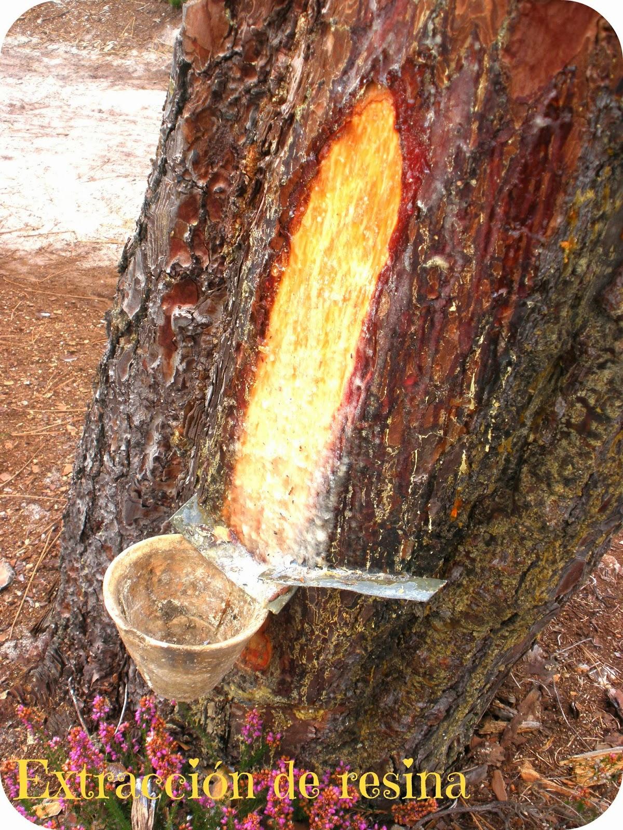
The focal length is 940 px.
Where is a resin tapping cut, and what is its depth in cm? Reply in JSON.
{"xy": [317, 337], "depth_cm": 78.4}
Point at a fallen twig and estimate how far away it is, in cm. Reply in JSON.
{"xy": [32, 577], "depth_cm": 131.9}
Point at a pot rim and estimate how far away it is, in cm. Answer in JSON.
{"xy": [149, 639], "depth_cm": 79.0}
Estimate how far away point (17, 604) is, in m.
1.291
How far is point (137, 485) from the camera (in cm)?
102.5
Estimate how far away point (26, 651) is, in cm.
124.8
